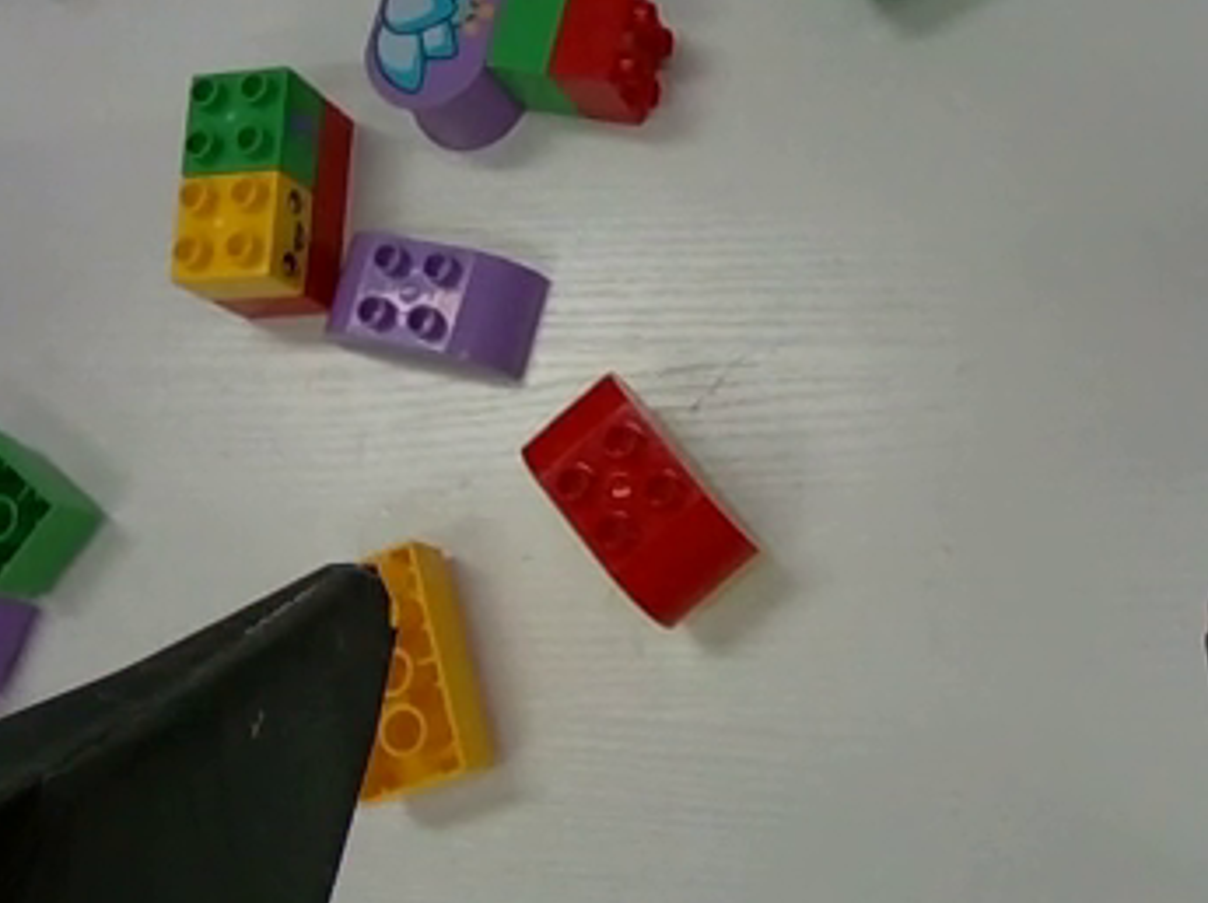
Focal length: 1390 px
(1) To slide the small purple brick @ (418, 295) away from the green brick @ (5, 512), which way do I push it, right or left, from the camera's view?
Solution: right
(2) If the small purple brick @ (418, 295) were slid straight toward the green brick @ (5, 512), would it move right or left across the image?
Solution: left
(3) When handing tools across in bottom-to-top image order, which of the small purple brick @ (418, 295) or the green brick @ (5, 512) passes over first?
Solution: the green brick
